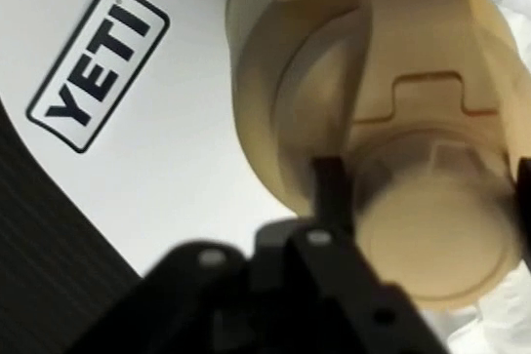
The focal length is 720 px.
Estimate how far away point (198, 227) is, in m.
0.453
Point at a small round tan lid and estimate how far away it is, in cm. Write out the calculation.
Location: (433, 193)
Edge pixels: (438, 137), (438, 308)
Size in pixels = 308 - 137 = 171 px
Real size ≈ 3.9 cm
Depth = focal length · real size / size in pixels = 720 · 3.9 / 171 = 16.4 cm
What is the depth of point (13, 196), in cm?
131.1
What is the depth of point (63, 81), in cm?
42.2
